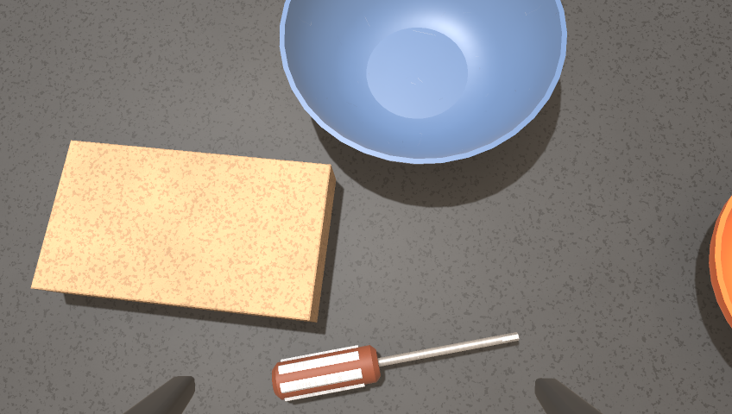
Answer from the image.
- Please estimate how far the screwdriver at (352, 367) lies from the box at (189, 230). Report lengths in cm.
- Straight line: 12.4 centimeters.
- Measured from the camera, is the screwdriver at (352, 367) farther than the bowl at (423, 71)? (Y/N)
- N
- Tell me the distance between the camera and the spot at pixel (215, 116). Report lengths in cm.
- I'd estimate 36.0 centimeters.
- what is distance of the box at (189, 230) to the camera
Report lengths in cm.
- 30.7 centimeters or so.
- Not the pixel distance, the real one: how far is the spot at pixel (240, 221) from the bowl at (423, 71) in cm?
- I'd say 16.1 centimeters.
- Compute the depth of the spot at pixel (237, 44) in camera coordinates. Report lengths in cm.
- 37.4 centimeters.
